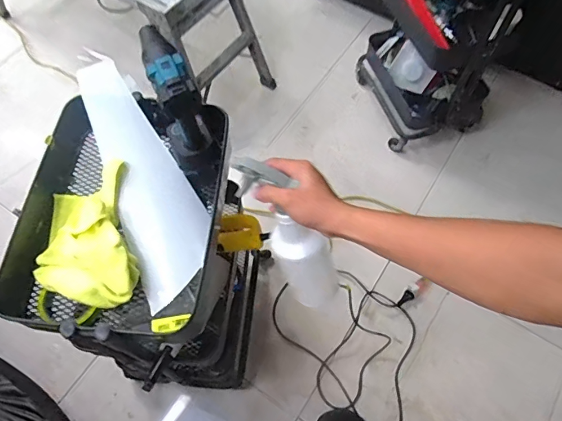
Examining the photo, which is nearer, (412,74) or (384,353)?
(384,353)

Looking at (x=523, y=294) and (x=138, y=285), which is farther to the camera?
(x=138, y=285)

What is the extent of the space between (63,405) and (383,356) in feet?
3.061

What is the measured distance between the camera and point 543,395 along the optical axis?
1230mm

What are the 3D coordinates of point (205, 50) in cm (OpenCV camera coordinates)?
(-33.1, -70.1, 193.2)

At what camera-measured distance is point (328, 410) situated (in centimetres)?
124.8

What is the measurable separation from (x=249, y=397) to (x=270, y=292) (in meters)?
0.302

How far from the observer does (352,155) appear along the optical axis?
1713mm

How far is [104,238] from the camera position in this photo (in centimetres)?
71.5

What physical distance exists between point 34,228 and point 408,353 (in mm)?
1060

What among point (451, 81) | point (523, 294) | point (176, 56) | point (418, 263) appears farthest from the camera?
point (451, 81)

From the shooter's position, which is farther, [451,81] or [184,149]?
[451,81]

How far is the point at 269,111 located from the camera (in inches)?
71.75

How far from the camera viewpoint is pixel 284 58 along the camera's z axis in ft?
5.948

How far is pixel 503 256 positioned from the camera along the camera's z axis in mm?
398

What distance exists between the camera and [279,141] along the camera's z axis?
5.631 ft

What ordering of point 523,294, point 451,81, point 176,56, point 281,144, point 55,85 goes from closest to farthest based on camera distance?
point 523,294, point 176,56, point 451,81, point 281,144, point 55,85

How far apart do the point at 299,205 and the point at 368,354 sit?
0.893 metres

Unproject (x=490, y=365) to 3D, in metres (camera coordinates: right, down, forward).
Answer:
(0.607, 0.451, 1.279)

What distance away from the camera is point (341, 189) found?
172.3 cm

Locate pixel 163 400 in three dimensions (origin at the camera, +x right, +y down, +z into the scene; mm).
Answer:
(-351, 569, 1318)

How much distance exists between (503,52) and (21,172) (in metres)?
1.811

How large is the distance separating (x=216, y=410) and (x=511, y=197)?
1.292 meters
